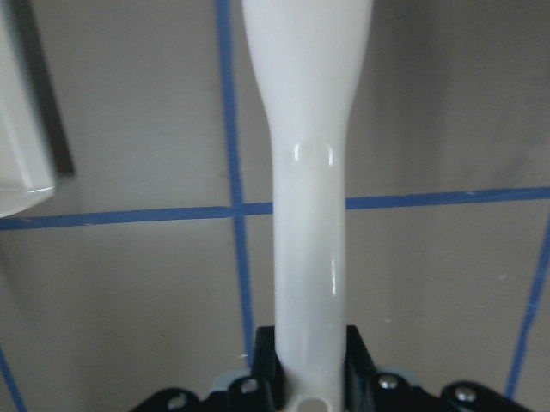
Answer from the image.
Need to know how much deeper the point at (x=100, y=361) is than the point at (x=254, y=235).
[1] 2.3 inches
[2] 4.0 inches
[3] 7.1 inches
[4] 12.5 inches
1
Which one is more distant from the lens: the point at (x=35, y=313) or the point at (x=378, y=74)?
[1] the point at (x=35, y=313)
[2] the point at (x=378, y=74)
1
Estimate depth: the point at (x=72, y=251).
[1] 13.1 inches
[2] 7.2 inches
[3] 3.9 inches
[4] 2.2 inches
1
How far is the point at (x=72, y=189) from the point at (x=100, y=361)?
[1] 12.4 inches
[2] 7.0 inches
2
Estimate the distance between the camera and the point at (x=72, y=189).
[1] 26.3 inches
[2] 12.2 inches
2
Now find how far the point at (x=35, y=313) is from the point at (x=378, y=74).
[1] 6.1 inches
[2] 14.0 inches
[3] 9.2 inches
2
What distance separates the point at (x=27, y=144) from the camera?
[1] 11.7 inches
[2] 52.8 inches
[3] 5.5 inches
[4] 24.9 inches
1
